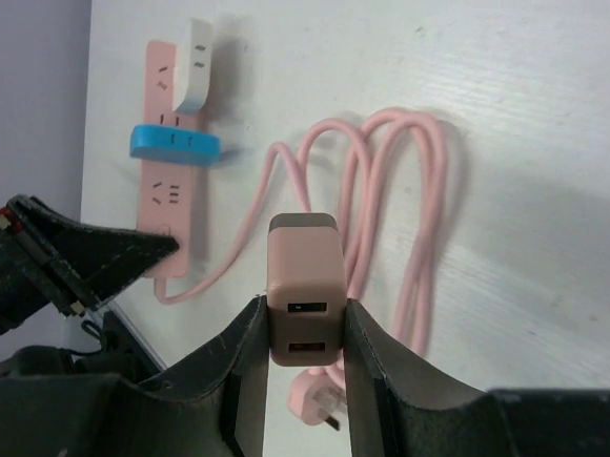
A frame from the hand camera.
Query: How long is the blue plug physically, in inches?
Result: Roughly 2.6 inches.
Query: Measure the white adapter at (194, 49) to the blue plug at (154, 142), straight line. [inches]
Result: Around 3.2 inches.
Query: Give the depth of the blue plug relative to the camera. [inches]
Result: That's 12.0 inches.
